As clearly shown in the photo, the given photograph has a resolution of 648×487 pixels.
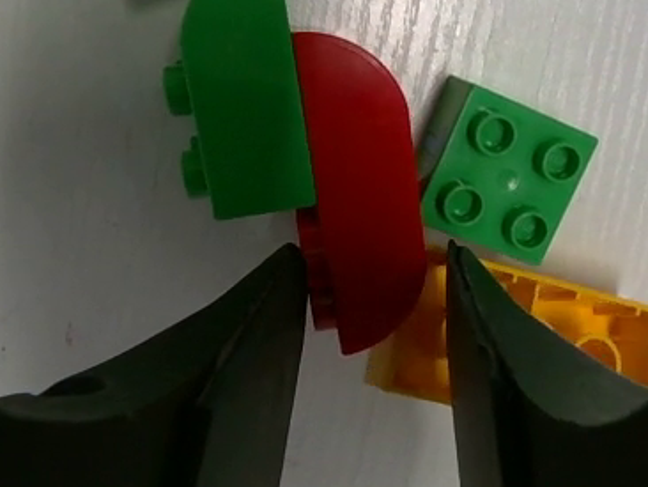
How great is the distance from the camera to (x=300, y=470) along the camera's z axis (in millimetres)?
185

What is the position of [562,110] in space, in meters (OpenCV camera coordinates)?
(0.057, -0.032, 0.159)

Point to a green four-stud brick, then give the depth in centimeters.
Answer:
[510, 174], 14.5 centimeters

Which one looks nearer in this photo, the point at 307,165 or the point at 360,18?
the point at 307,165

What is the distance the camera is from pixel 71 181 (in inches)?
6.21

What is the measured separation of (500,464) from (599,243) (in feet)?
0.384

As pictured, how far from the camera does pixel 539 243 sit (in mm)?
149

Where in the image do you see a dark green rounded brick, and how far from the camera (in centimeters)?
(248, 85), 12.0 centimeters

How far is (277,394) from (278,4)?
0.214ft

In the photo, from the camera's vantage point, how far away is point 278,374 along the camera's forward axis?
0.121m

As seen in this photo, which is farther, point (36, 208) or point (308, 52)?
point (36, 208)

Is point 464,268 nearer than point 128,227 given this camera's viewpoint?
Yes

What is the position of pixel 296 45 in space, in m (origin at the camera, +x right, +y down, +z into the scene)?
(-0.005, -0.034, 0.119)

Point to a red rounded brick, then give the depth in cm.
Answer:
(360,192), 12.8 cm

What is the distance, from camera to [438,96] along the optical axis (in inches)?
6.13

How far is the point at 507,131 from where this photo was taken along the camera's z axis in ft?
0.464

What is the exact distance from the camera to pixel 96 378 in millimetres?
83

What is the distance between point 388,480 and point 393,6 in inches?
4.80

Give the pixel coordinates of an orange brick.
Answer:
(581, 342)

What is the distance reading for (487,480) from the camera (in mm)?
79
